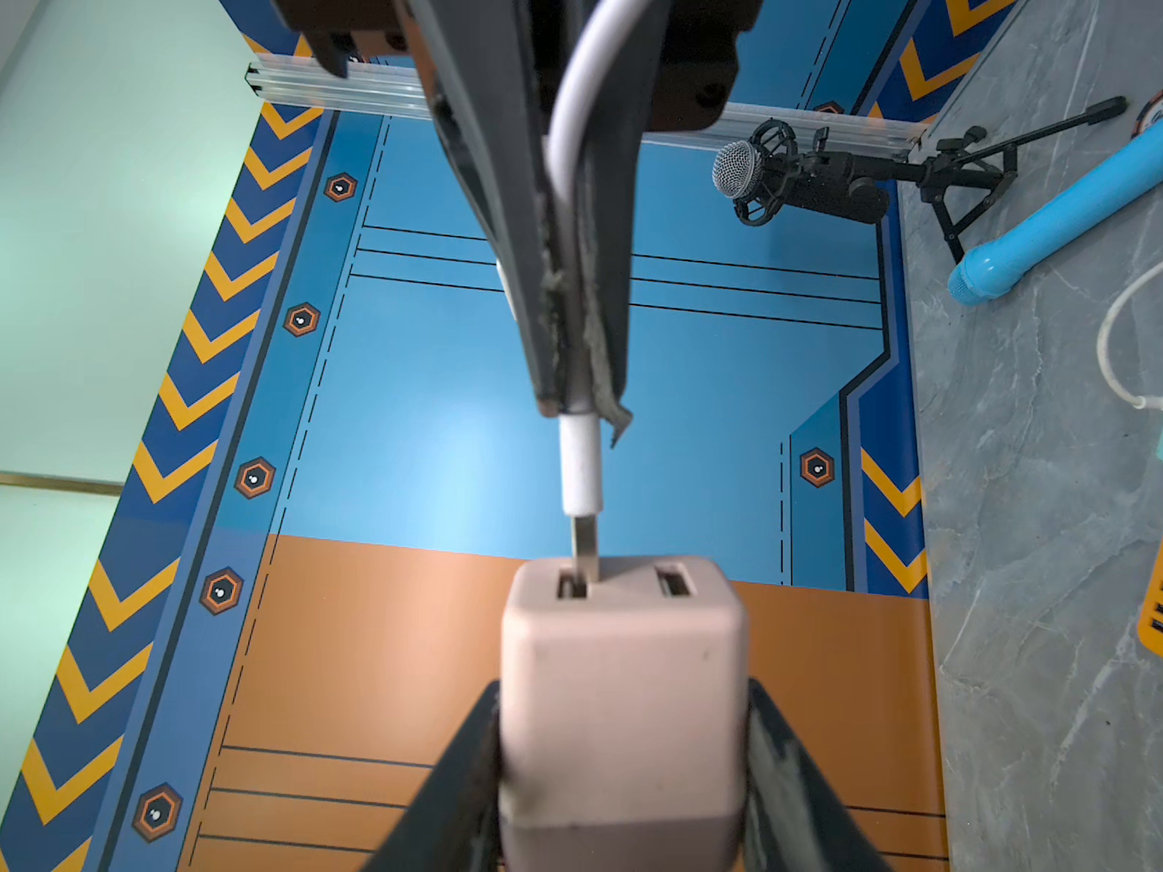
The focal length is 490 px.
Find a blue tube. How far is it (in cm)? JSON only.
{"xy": [1130, 168], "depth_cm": 33.1}
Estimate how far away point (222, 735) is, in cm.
50.0
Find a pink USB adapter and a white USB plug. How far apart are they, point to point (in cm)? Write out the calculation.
Pink USB adapter: pixel (625, 648), depth ≈ 7.3 cm
White USB plug: pixel (581, 463), depth ≈ 8.2 cm
Gap in the image plane ≈ 2.6 cm
Depth gap = 8.2 - 7.3 = 0.9 cm
Distance = sqrt(gap in the image plane^2 + depth gap^2) = sqrt(2.6^2 + 0.9^2) = 2.8 cm
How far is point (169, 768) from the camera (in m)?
0.49
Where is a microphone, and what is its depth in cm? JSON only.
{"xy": [774, 176], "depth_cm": 50.9}
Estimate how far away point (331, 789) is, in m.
0.49
